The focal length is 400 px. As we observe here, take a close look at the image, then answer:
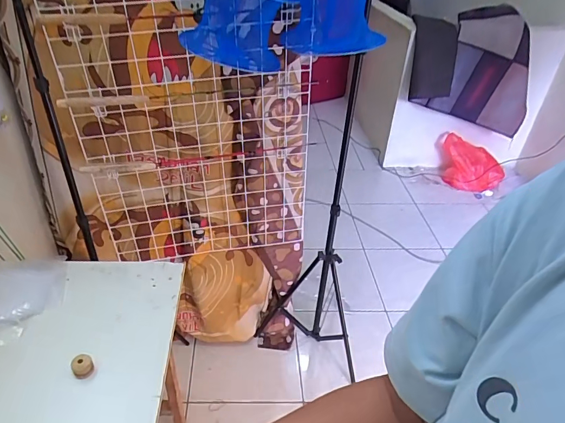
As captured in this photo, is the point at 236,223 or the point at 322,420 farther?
the point at 236,223

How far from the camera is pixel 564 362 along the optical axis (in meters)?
0.207

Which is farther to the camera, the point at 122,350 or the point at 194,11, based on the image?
the point at 194,11

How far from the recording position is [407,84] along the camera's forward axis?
2.497 m

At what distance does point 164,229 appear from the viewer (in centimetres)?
118.2

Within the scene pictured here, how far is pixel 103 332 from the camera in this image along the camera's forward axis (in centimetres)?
76.1

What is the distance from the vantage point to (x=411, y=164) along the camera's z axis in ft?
8.760

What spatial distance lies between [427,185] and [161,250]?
5.992ft

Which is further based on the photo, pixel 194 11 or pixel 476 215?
pixel 476 215

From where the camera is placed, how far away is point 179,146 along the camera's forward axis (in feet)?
3.417

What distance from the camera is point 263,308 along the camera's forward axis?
150.6 cm

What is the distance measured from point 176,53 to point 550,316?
858mm

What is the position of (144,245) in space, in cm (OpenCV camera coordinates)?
(-42.5, 10.6, 119.3)

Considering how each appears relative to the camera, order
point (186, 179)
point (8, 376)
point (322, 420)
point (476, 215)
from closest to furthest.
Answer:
point (322, 420), point (8, 376), point (186, 179), point (476, 215)

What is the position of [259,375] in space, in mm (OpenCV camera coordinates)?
(-90, 615, 1495)

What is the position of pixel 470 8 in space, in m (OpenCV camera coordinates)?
(1.112, -1.212, 2.480)

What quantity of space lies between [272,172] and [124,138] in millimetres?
421

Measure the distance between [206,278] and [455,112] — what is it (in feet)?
6.177

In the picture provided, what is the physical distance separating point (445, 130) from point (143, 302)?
227.5 cm

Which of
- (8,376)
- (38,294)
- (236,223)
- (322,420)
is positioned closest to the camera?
(322,420)

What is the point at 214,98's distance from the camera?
0.968 meters

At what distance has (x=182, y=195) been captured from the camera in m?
1.151

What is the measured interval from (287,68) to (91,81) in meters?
0.481
